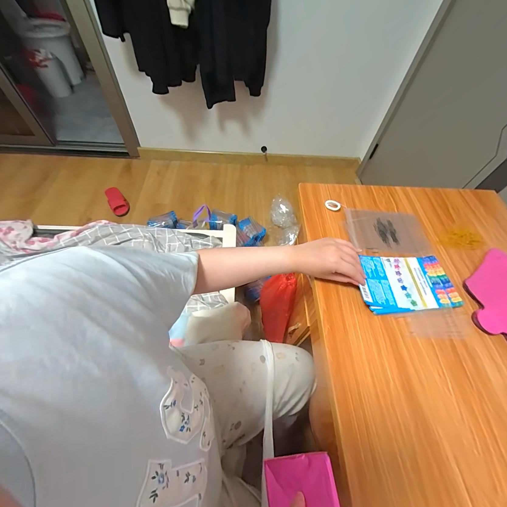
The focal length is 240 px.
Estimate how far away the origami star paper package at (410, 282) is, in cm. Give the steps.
Opposite edges: (359, 289), (454, 287)
Real size across the line of sight ≈ 19.2 cm
Apparent size = sqrt((454 - 359)^2 + (289 - 287)^2) = 95 px
Distance = focal length * real size / apparent size = 240 * 19.2 / 95 = 48.5 cm
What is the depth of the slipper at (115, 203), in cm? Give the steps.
Opposite edges: (108, 188), (126, 215)
Real size across the line of sight ≈ 21.0 cm
Apparent size = sqrt((126 - 108)^2 + (215 - 188)^2) = 32 px
Distance = focal length * real size / apparent size = 240 * 21.0 / 32 = 157.5 cm
